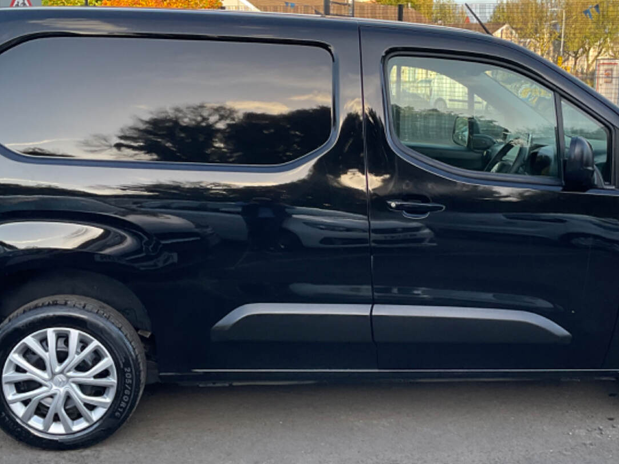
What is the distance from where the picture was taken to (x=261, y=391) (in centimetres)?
477

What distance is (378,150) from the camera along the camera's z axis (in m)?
3.96

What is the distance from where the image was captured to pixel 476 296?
4020 mm

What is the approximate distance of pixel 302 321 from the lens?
4005mm

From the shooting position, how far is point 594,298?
4066mm

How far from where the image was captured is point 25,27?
3.93 m

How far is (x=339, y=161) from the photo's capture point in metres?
3.94

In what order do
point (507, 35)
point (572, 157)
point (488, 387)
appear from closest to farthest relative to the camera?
point (572, 157) → point (488, 387) → point (507, 35)

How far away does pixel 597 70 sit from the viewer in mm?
11655

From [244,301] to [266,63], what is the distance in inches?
43.9

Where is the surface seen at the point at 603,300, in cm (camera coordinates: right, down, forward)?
(143, 33, 407)

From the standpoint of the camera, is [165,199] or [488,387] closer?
[165,199]

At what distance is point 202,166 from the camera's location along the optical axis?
3921 mm

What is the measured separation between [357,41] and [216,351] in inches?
63.3

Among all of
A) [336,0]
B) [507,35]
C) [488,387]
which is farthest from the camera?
[336,0]

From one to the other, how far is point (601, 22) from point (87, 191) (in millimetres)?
38957

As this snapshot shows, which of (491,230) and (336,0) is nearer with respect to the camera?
(491,230)

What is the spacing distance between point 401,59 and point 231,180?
100 centimetres

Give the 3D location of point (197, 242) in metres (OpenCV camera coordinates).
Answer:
(-0.51, 0.05, 3.94)

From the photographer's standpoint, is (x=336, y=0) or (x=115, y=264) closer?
(x=115, y=264)

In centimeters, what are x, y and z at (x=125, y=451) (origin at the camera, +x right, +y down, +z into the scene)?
(-85, 101, 399)

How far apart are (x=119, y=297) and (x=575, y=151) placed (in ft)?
7.30

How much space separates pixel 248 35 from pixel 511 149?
4.53 feet
